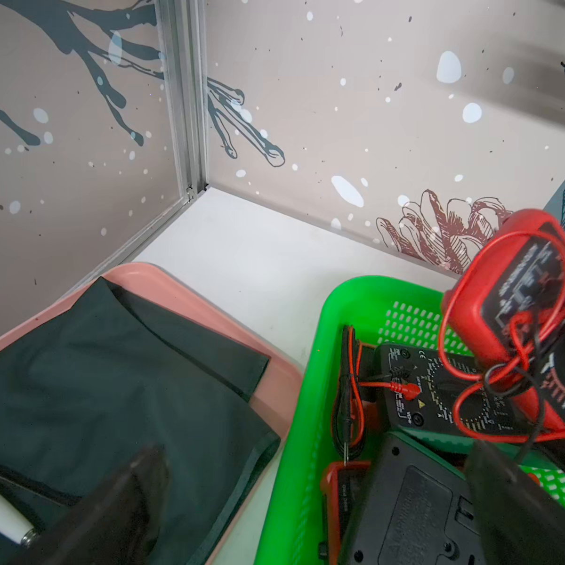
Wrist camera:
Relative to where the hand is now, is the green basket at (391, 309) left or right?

Right, no doubt.

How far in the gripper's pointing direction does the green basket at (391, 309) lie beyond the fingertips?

The green basket at (391, 309): 21.7 cm.

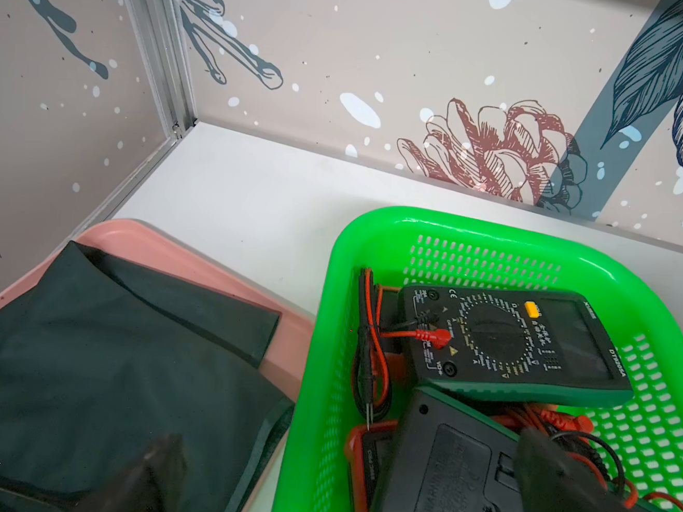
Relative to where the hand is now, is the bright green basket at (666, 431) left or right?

Right, no doubt.

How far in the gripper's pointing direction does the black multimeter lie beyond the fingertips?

The black multimeter: 13.5 cm.

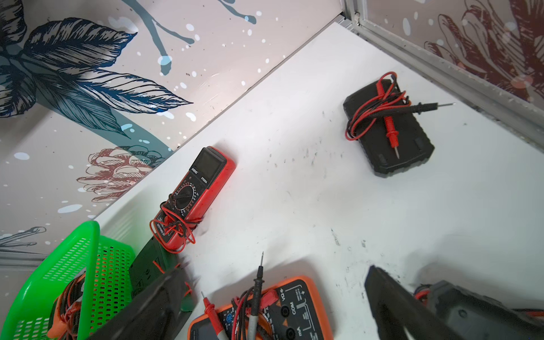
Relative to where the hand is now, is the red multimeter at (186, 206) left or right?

Left, no doubt.

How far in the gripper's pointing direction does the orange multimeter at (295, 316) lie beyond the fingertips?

The orange multimeter at (295, 316): 5.4 cm.

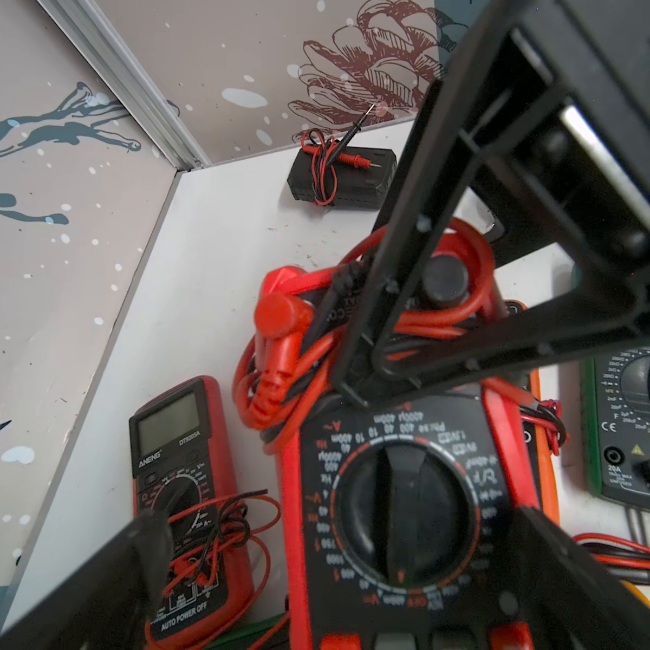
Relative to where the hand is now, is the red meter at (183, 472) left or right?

Left, no doubt.

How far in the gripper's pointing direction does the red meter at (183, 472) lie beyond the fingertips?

The red meter at (183, 472): 15.6 cm.

